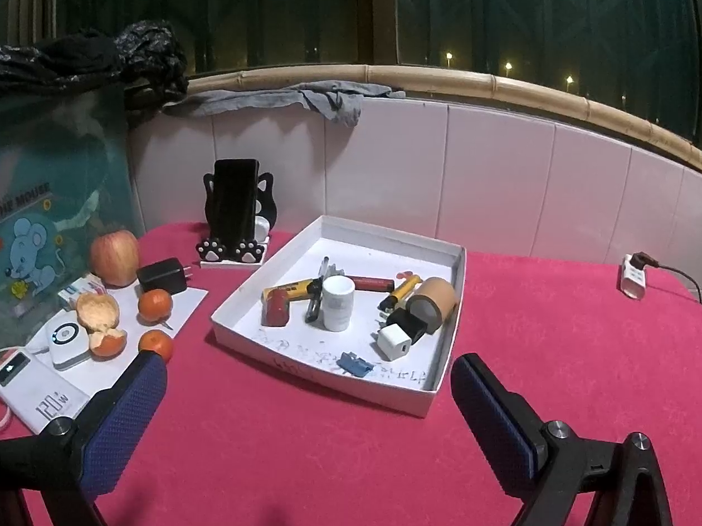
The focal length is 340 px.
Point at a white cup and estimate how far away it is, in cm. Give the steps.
Location: (339, 289)
Opposite edges: (334, 331), (340, 275)
Span in pixels = √((340 − 334)² + (331 − 275)²) = 56 px
Real span ≈ 6.7 cm
Depth = focal length × real span ÷ span in pixels = 340 × 6.7 ÷ 56 = 40.7 cm
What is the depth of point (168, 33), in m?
0.451
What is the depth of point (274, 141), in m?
0.544
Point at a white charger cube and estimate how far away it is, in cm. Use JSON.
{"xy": [394, 342], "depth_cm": 34.8}
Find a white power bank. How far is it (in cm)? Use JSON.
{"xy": [32, 389], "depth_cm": 24.7}
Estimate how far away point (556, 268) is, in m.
0.501
